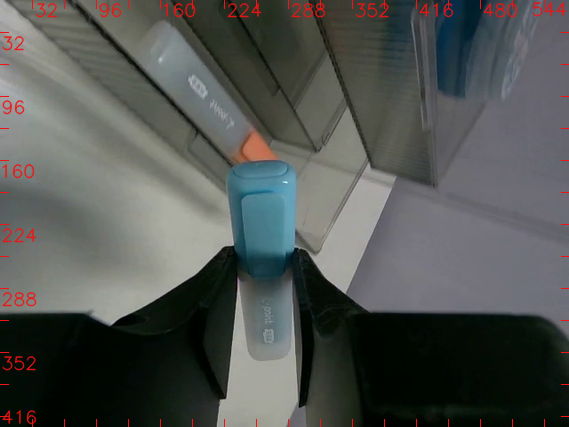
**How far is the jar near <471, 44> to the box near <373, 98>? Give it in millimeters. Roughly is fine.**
Around 61 mm.

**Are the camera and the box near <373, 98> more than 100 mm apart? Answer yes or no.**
yes

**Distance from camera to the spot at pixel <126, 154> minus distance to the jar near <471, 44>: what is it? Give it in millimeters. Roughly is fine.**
39 mm.

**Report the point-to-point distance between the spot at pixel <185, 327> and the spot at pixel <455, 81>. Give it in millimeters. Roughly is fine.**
Estimated: 210 mm.

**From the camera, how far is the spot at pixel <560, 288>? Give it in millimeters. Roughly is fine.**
I'd say 556 mm.

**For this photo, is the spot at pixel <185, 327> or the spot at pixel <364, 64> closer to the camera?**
It's the spot at pixel <185, 327>.

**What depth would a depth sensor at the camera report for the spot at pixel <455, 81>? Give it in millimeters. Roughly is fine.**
Its depth is about 205 mm.

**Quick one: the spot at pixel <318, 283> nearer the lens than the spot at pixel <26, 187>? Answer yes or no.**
yes

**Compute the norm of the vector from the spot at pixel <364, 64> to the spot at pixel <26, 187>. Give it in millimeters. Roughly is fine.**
~192 mm

